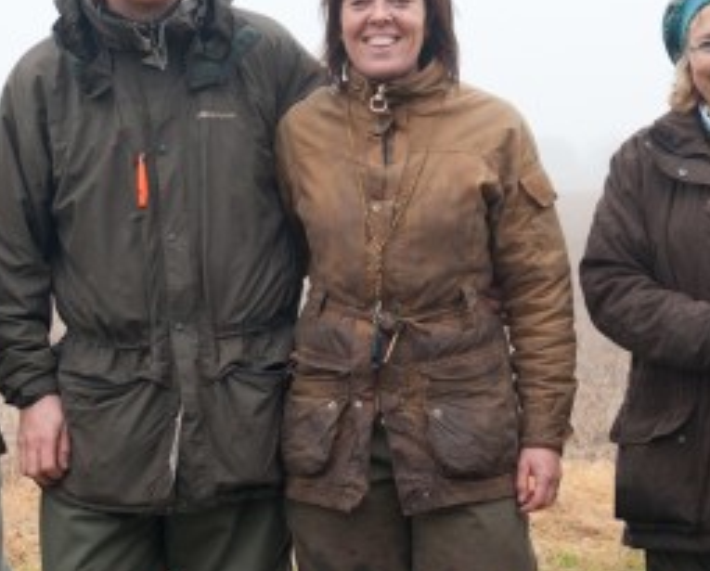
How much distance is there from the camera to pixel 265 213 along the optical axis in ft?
15.1

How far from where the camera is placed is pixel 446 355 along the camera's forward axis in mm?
4409

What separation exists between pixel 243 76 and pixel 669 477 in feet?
5.43

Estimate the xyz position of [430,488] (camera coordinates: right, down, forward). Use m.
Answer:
(0.20, 0.55, 4.37)

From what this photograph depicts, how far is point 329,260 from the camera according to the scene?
4.46m

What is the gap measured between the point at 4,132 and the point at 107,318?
2.05ft

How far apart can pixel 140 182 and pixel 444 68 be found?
0.90 metres

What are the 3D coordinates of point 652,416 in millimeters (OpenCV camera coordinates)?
(839, 369, 4558)

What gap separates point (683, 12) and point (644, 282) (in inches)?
29.7

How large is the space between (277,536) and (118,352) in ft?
2.32

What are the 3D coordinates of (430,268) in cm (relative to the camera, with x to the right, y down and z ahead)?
(20, -4, 440)

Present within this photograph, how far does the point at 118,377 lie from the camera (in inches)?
178

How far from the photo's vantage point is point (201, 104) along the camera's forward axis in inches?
180

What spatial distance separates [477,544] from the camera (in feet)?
14.5

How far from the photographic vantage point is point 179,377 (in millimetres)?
4480

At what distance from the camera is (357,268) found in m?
4.42

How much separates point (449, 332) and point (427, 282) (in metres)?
0.15

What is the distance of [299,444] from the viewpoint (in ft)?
14.6
